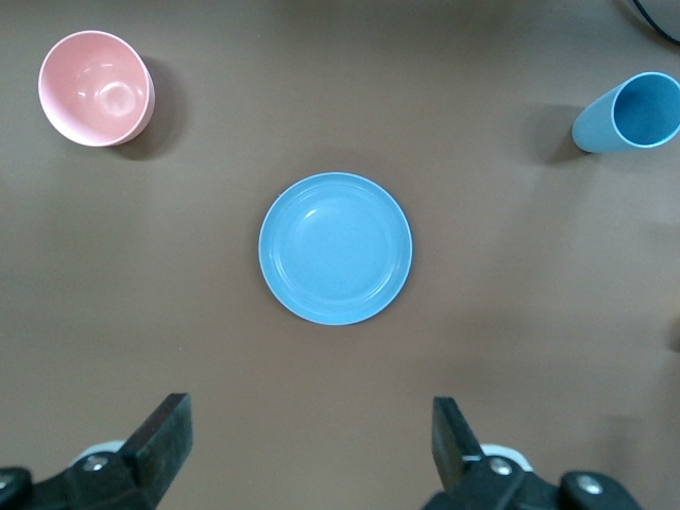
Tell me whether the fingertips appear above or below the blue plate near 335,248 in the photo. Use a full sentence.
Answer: The fingertips appear below the blue plate near 335,248 in the photo.
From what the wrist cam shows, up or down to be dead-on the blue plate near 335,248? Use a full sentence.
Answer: Going by the hand-eye camera, the hand must shift toward the blue plate near 335,248 up.
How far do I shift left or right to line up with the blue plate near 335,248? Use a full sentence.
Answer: The off-center distance of the blue plate near 335,248 from the gripper centerline is 0.5 cm right.
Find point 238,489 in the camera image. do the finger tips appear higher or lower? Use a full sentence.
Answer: In the camera image, the finger tips appear higher than point 238,489.
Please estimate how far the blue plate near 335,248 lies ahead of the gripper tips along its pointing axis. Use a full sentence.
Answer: Measured along the approach axis, the fingertips are short of the blue plate near 335,248 by 39.7 cm.
